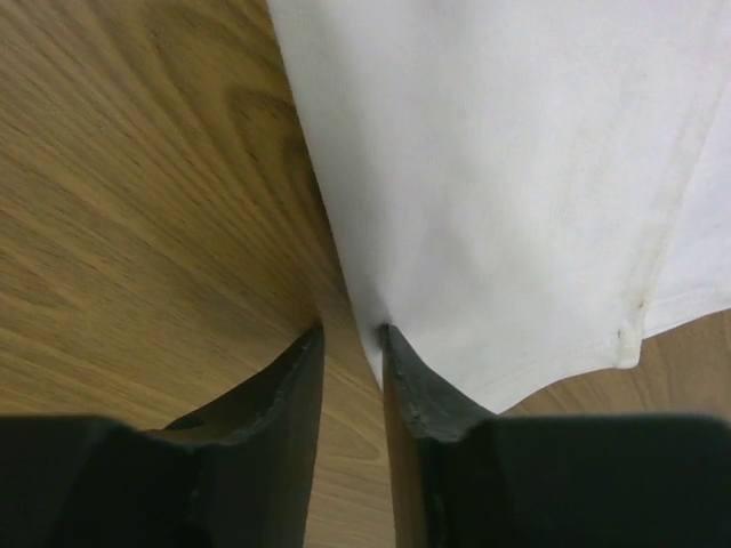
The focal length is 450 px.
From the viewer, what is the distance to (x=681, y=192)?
142mm

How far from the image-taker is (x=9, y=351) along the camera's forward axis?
125mm

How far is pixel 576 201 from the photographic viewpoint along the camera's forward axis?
13.4cm

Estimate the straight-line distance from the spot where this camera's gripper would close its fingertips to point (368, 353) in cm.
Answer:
1.5

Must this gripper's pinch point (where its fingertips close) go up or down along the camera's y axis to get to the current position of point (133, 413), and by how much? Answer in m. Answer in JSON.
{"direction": "down", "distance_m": 0.028}

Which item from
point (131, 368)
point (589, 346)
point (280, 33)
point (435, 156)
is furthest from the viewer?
point (589, 346)

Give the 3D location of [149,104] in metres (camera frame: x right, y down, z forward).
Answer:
(-0.045, -0.035, 0.091)

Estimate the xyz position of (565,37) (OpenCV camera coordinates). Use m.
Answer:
(0.044, -0.053, 0.098)

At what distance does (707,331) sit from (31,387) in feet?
0.917

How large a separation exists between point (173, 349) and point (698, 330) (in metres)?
0.231

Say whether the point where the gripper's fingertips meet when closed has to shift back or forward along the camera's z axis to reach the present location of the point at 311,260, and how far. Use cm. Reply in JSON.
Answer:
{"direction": "back", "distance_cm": 2.1}

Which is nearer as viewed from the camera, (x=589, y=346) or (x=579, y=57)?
(x=579, y=57)

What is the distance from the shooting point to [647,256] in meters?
0.160

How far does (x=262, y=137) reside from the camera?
101 mm

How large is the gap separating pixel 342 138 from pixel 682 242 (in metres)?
0.132

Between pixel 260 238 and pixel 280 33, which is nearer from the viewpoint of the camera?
pixel 280 33

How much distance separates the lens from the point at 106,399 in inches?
5.79

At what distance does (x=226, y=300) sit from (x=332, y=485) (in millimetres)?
144

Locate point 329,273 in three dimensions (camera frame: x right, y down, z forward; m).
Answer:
(-0.011, -0.001, 0.134)

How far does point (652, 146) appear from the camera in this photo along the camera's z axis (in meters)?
0.127

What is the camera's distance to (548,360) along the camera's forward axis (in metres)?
0.193

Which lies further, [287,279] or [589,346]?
[589,346]

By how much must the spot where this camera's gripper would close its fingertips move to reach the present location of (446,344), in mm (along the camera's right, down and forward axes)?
(34, 5, 16)

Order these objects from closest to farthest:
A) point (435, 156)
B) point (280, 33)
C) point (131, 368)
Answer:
1. point (280, 33)
2. point (435, 156)
3. point (131, 368)

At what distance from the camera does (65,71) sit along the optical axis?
84 millimetres

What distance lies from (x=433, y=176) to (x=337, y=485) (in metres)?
0.180

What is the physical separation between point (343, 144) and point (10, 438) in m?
0.086
